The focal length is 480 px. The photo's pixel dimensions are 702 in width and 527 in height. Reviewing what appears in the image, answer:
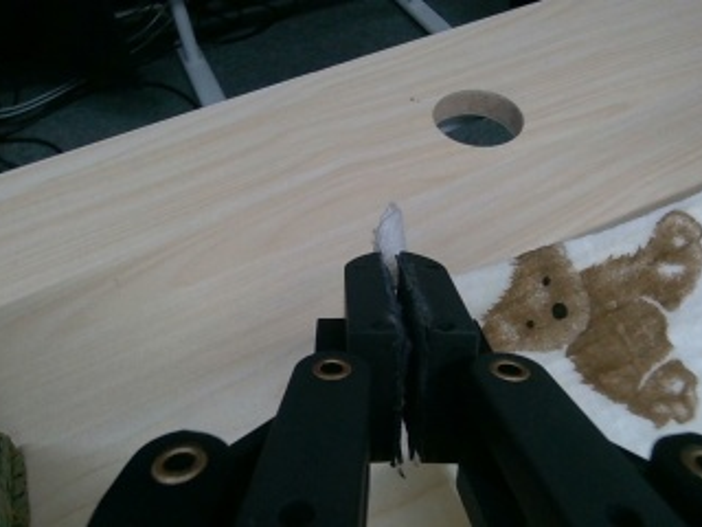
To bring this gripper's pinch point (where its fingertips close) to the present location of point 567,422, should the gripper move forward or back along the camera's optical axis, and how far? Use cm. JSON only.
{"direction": "back", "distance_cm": 5.3}

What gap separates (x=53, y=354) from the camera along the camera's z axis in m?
0.19

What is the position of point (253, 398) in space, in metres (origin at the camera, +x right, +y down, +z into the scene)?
(-0.037, 0.050, 0.178)

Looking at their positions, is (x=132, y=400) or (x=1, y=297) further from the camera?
(x=1, y=297)

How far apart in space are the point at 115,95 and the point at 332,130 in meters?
1.40

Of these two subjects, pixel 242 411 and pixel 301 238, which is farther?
pixel 301 238

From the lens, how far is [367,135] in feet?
0.85

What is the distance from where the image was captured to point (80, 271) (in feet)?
0.70

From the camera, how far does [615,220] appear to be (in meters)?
0.22

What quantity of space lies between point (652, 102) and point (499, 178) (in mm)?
113

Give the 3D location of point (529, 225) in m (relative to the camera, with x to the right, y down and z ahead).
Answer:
(0.083, -0.018, 0.222)

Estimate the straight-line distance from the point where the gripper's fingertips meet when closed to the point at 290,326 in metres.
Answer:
0.09

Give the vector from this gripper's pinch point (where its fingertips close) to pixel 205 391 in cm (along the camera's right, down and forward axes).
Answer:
(-6.4, 4.1, 6.7)

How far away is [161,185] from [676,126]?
277mm

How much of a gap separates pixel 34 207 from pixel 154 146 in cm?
6.7

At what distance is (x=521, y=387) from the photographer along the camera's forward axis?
6.8 cm

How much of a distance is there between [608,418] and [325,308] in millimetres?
113

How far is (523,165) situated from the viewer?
0.24 metres

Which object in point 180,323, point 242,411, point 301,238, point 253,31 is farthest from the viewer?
point 253,31

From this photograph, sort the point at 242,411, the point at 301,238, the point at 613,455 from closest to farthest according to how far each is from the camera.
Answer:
the point at 613,455, the point at 242,411, the point at 301,238

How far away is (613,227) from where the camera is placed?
219 millimetres

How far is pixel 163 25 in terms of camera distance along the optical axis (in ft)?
4.60

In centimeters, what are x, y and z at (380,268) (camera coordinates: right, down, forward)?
(0.6, 0.1, 10.4)

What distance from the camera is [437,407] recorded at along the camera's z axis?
0.08 m

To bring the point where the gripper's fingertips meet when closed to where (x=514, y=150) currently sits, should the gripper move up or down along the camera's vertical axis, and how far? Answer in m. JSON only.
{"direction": "up", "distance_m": 0.067}

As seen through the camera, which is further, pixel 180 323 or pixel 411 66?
pixel 411 66

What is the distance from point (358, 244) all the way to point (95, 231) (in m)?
0.13
